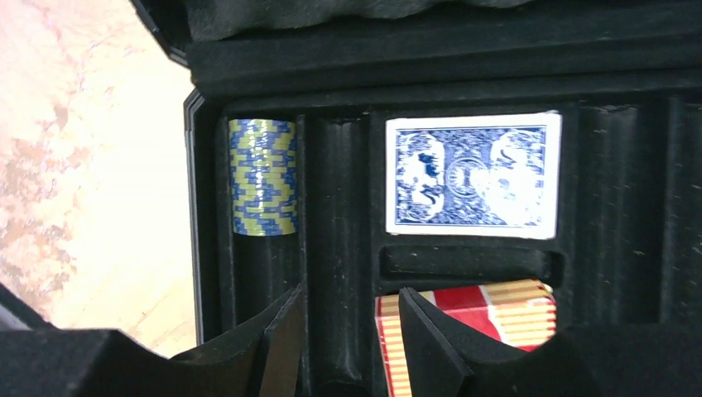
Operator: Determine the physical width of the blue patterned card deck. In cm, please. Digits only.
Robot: 8.9
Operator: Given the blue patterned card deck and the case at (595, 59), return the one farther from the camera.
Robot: blue patterned card deck
